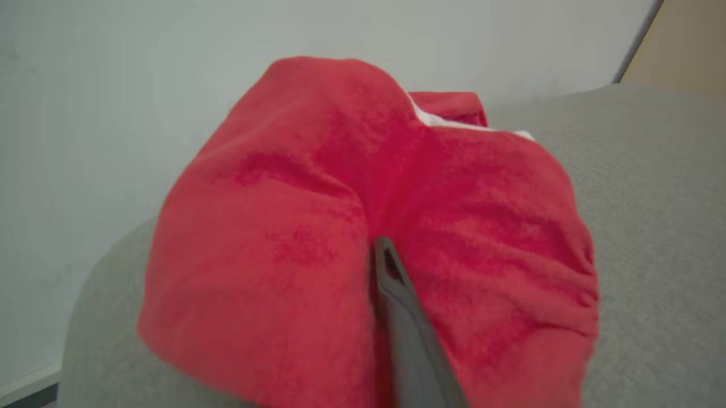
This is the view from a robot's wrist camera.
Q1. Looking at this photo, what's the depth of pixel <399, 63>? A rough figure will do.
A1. 36 centimeters

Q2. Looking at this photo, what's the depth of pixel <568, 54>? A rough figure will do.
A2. 53 centimeters

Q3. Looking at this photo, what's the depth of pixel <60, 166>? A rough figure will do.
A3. 24 centimeters

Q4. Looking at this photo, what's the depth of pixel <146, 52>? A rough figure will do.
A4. 23 centimeters

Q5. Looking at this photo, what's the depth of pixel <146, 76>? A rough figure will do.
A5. 24 centimeters

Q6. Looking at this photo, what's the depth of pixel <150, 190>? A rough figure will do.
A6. 30 centimeters

